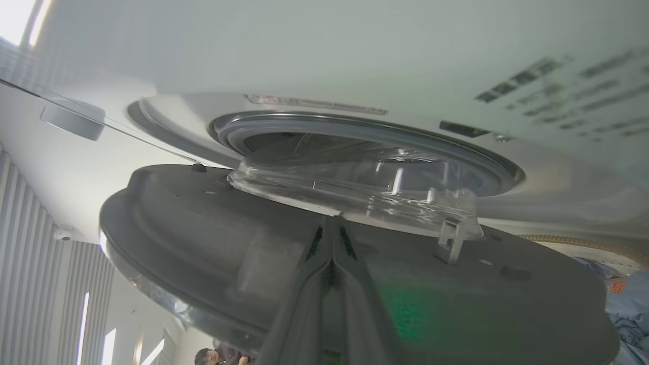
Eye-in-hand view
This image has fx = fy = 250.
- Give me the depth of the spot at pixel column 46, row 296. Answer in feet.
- Roughly 6.2 ft.
